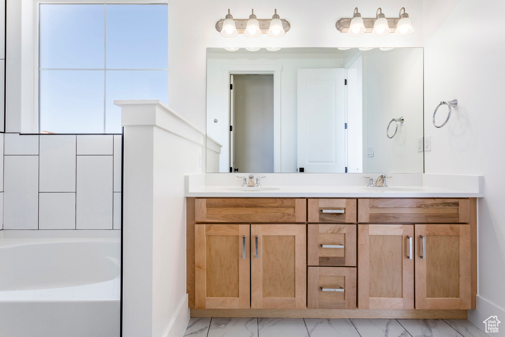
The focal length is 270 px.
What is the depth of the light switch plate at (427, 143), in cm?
196.6
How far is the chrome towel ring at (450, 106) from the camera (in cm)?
171.8
